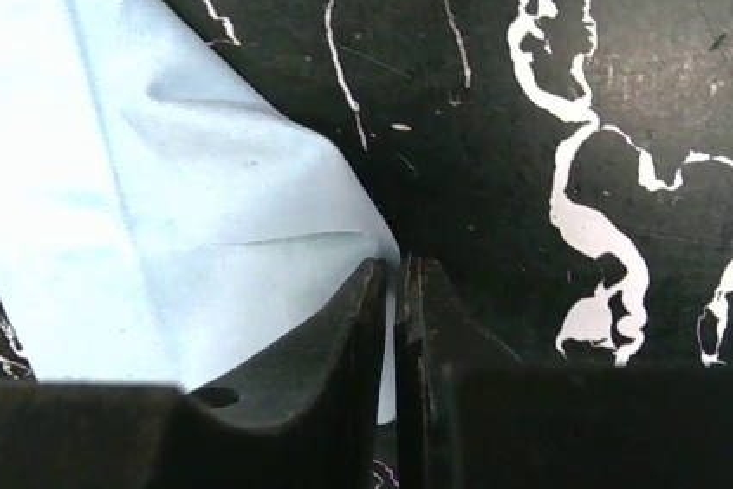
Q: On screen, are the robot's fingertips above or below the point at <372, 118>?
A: Below
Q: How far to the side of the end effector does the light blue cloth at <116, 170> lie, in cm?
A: Left by 7.3 cm
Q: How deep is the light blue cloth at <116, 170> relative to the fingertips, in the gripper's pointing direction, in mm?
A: 36 mm
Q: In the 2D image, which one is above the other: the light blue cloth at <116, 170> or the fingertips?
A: The light blue cloth at <116, 170>
